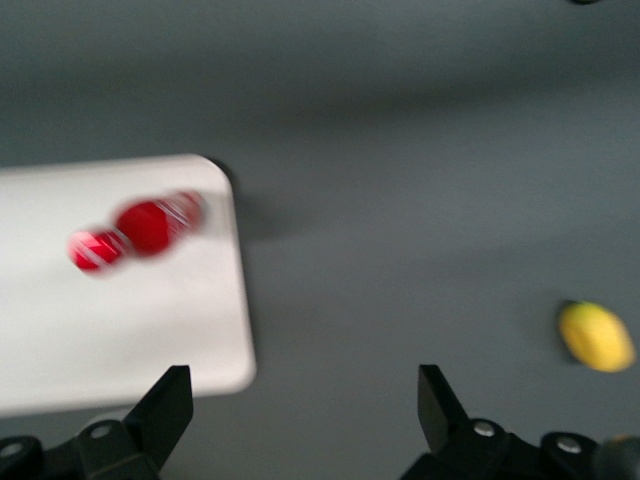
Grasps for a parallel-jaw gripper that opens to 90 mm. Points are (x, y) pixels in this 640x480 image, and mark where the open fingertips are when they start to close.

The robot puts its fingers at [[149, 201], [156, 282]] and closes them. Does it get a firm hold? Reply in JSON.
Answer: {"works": false, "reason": "slips"}

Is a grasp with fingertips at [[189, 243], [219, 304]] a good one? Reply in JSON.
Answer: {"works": false, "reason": "misses"}

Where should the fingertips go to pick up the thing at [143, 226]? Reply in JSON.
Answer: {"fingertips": [[114, 203], [149, 267]]}

